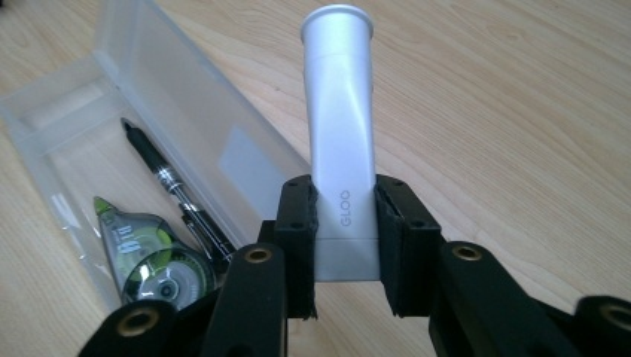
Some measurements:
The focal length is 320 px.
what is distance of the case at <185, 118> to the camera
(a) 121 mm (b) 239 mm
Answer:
(b)
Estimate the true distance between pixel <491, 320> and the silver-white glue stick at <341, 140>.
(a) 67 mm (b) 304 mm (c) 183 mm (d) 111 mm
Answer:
(a)
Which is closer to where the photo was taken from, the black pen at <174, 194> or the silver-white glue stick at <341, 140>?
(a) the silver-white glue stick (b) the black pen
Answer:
(a)
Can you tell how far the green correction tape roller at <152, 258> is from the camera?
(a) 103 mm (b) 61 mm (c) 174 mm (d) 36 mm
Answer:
(c)
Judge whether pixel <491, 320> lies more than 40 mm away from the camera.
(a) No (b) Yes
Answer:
(b)
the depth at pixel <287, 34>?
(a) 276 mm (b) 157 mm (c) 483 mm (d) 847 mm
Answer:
(a)
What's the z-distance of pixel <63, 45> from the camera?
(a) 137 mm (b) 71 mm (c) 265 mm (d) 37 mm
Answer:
(c)
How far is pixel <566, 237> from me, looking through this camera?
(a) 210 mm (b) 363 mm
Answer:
(a)
